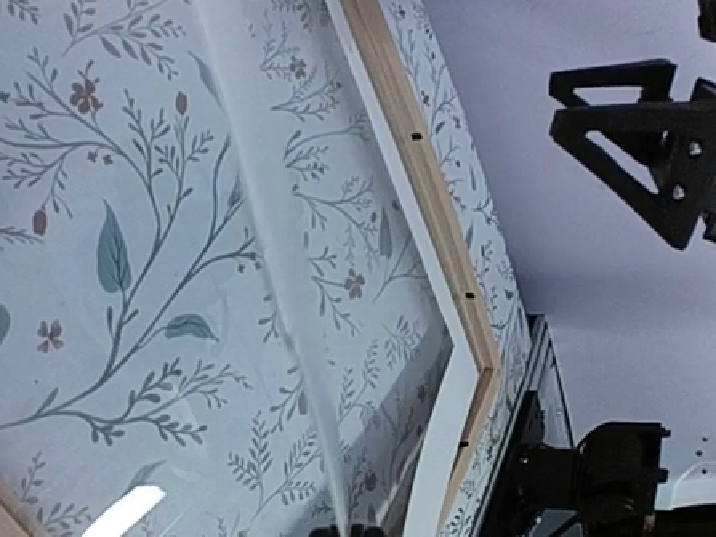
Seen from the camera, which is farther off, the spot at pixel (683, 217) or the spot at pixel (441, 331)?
The spot at pixel (441, 331).
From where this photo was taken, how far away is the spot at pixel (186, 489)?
About 19.6 cm.
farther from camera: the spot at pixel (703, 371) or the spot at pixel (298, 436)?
The spot at pixel (703, 371).
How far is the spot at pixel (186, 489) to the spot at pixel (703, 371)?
About 63.7 cm.
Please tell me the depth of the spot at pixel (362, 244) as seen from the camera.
About 32.1 cm.
